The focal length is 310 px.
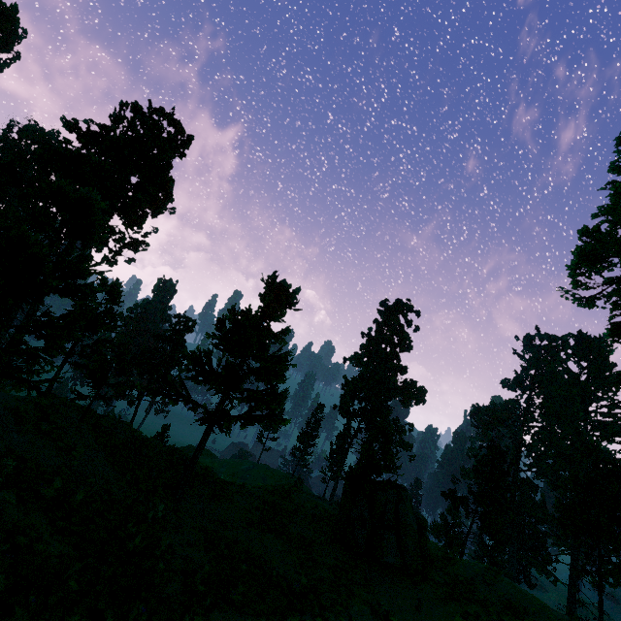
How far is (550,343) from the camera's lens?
72.1 m

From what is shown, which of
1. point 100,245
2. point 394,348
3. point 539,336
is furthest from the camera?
point 539,336

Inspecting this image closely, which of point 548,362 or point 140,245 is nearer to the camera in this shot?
point 140,245

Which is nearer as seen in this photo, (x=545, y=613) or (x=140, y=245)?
(x=545, y=613)

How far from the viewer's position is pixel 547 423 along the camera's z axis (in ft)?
223

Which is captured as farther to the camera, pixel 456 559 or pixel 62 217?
pixel 62 217

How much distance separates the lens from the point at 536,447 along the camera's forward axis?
6762cm

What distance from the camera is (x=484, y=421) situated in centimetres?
6988

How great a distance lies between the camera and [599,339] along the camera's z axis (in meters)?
74.8

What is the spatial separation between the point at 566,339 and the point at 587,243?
226 feet

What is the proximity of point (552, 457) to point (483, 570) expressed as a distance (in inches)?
2651

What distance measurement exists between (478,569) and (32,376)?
21360 mm

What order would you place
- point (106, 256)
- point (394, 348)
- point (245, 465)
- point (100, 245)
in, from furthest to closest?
point (245, 465) > point (394, 348) > point (106, 256) > point (100, 245)

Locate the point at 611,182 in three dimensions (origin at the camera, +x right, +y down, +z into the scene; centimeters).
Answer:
(2000, -847, 2061)

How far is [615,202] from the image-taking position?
16312 millimetres

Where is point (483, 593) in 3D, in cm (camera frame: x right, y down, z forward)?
(810, 1323, 1452)

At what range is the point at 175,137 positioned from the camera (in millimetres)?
26109

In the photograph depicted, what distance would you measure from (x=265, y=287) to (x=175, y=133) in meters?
18.4

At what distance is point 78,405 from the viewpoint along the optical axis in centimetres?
1559

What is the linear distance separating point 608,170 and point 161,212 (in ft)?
102

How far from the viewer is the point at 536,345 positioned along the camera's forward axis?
245ft

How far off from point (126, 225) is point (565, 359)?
87.2 m

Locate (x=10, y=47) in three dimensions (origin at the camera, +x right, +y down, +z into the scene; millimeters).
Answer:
(-60570, -53133, 62625)
